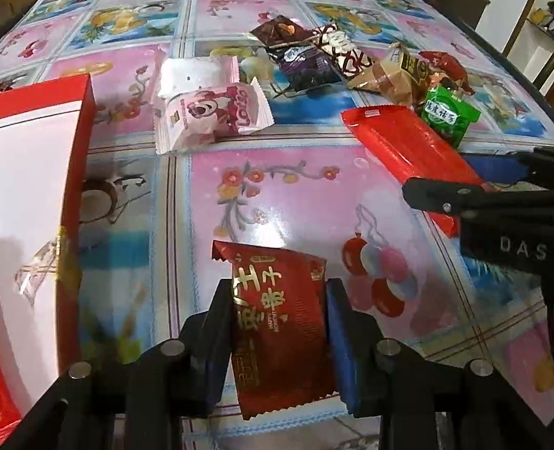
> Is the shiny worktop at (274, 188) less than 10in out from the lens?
yes
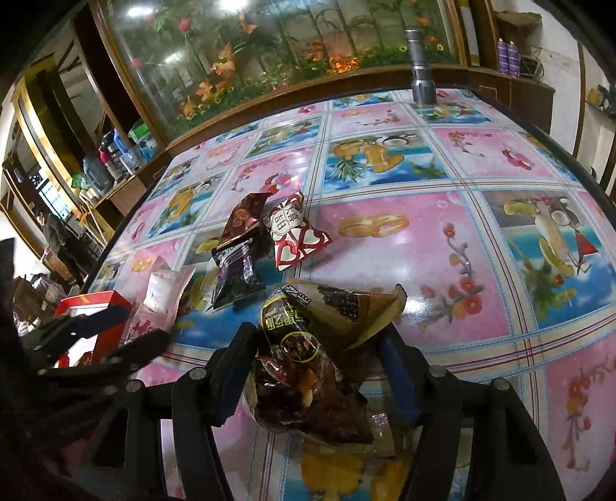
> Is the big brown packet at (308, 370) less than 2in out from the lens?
no
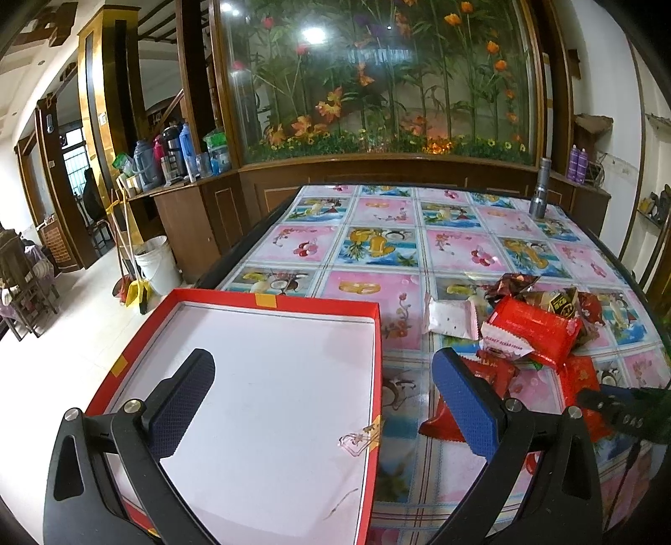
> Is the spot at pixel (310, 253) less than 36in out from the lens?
yes
